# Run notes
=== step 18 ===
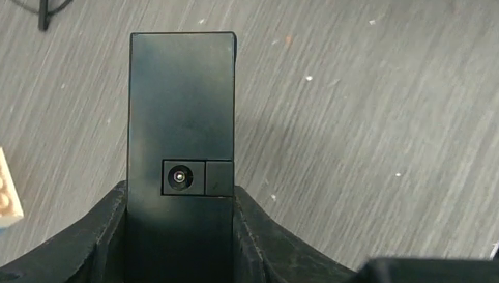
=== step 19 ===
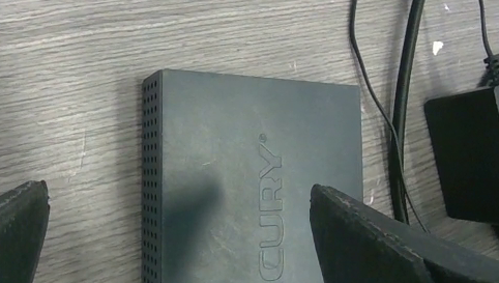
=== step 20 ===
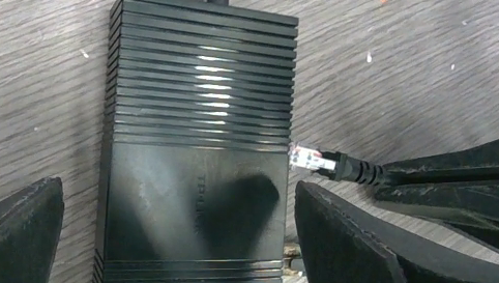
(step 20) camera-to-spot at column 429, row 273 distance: 0.077 metres.
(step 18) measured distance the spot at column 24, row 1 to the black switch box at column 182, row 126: 0.322 metres.
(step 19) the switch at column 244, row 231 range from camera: 0.183 metres.
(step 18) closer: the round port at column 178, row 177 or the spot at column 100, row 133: The round port at column 178, row 177.
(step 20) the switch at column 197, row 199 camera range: 0.151 metres.
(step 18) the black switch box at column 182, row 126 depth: 0.113 metres.
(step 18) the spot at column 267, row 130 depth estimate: 0.290 metres.
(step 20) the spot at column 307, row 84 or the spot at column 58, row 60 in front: The spot at column 58, row 60.
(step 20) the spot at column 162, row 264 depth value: 0.145 metres.
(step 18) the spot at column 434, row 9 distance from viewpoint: 0.275 metres.
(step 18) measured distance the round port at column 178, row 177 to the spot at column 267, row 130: 0.181 metres.
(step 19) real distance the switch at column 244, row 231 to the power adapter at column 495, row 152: 0.143 metres.
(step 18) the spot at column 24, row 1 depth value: 0.357 metres.
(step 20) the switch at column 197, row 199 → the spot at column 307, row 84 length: 0.078 metres.
